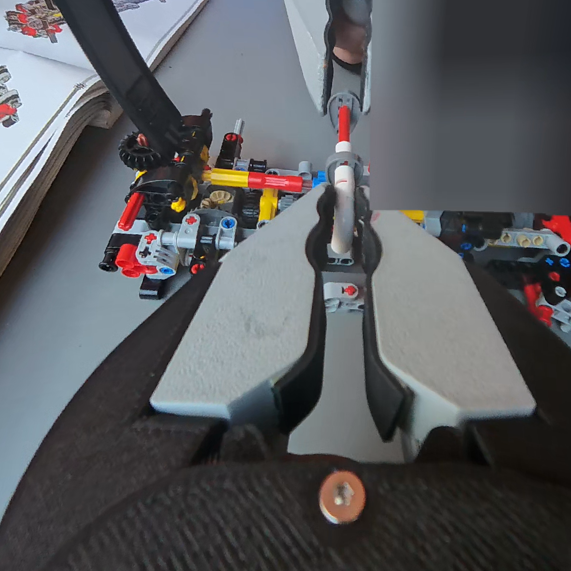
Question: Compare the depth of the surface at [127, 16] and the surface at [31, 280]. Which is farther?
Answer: The surface at [127, 16].

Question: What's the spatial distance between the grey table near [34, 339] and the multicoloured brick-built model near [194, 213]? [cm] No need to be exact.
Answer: About 8 cm.

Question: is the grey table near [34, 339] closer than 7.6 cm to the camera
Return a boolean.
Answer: False

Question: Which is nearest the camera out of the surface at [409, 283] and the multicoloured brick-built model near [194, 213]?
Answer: The surface at [409, 283].

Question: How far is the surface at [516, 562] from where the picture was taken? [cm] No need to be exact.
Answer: About 5 cm.

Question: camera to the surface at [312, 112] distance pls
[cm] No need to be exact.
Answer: About 25 cm.

